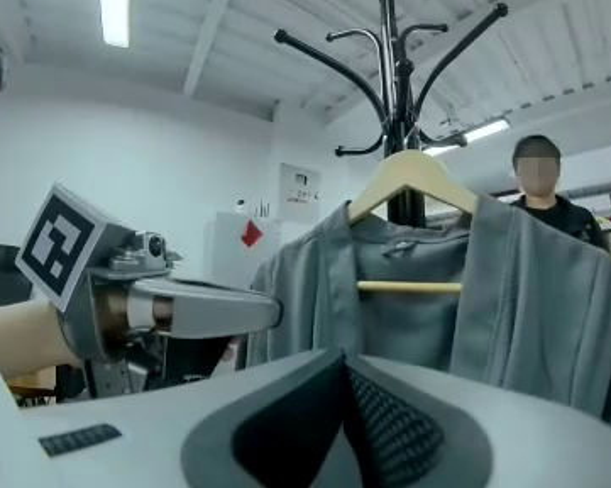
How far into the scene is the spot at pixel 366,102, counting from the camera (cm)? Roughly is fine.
217 cm or so.
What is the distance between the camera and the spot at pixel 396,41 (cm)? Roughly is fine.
33 cm or so.
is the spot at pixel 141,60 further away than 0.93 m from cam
Yep
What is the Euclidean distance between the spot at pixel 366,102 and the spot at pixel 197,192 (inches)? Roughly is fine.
Roughly 69 in in a straight line.
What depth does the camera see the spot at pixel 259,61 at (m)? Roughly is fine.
The spot at pixel 259,61 sits about 1.90 m away.
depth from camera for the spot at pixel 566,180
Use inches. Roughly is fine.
Estimated at 86 in.
